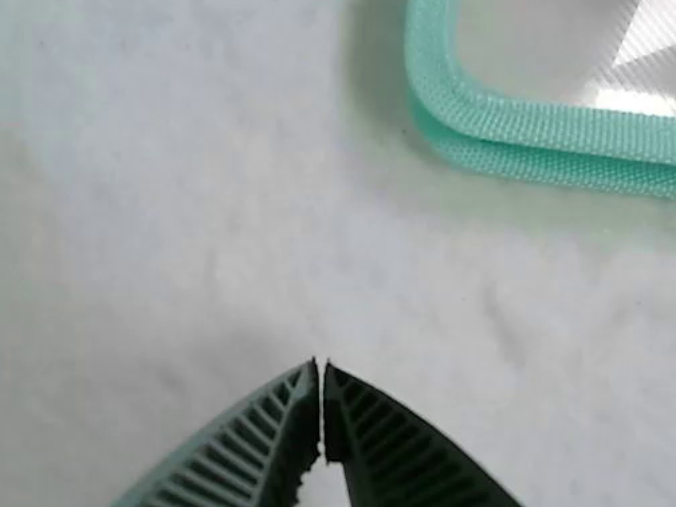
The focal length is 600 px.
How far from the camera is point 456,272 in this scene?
0.562ft

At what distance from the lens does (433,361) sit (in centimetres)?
16.7

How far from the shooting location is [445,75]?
172 millimetres

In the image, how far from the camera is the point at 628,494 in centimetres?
16.0

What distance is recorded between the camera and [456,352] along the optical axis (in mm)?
167

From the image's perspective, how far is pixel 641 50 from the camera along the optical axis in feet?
0.583

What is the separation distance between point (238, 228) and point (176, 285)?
0.023 meters

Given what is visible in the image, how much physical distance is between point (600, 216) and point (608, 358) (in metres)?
0.040

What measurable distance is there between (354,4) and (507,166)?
0.069 metres

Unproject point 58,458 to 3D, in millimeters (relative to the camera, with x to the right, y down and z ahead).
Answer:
(-74, 54, 163)

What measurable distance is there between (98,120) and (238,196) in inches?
1.88

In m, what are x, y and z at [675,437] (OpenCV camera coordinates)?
(0.092, 0.050, 0.162)

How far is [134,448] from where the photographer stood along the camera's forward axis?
0.163m

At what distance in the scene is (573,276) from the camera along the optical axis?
0.170 meters

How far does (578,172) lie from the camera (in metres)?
0.170

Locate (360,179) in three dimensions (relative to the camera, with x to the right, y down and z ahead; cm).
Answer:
(0.6, -2.2, 17.7)

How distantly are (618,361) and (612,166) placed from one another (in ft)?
0.178

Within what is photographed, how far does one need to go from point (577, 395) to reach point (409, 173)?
0.078 m
